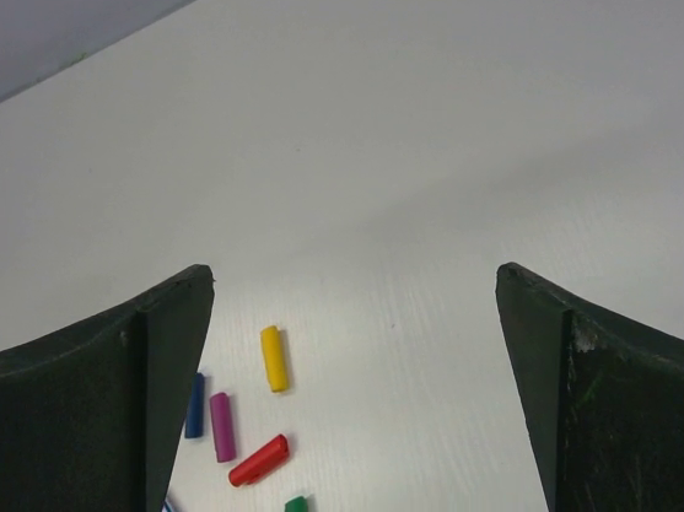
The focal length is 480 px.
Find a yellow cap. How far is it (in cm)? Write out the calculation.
Pixel: (270, 337)
Edges: (268, 326), (280, 390)
Size in pixels = sqrt((280 - 268)^2 + (390 - 326)^2) = 65 px
Physical size: about 4.2 cm
Depth = focal length * physical size / size in pixels = 480 * 4.2 / 65 = 31.0 cm
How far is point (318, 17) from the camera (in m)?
0.435
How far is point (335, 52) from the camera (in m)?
0.411
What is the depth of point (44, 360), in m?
0.077
